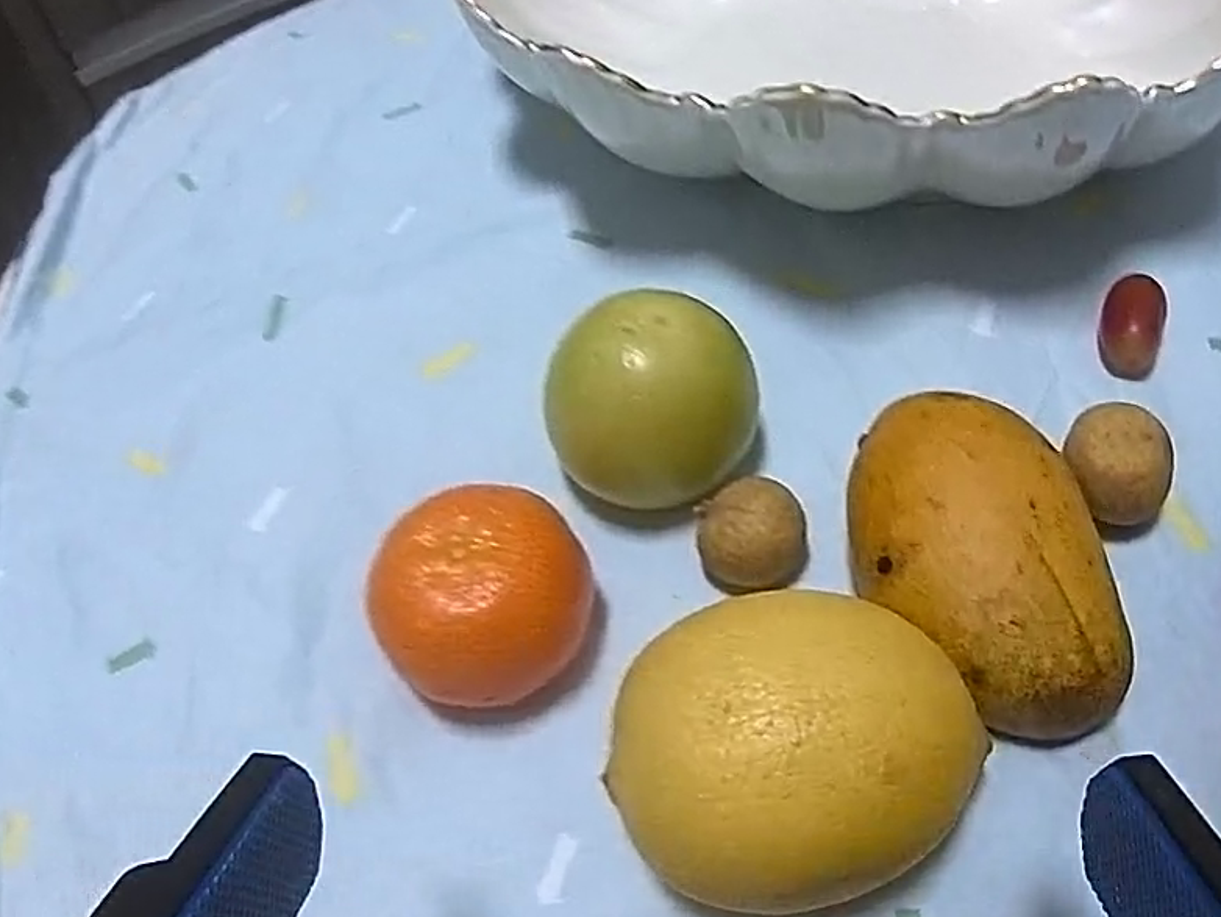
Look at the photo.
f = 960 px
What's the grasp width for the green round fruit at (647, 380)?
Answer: 0.045 m
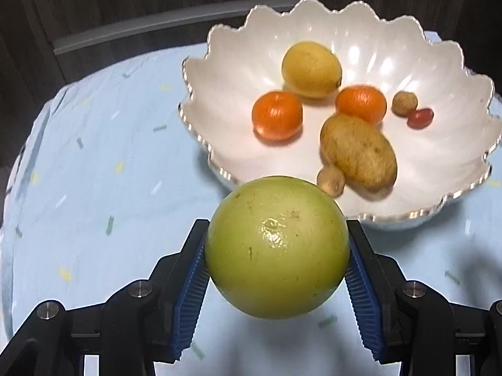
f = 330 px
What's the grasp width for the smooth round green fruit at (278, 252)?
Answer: 0.043 m
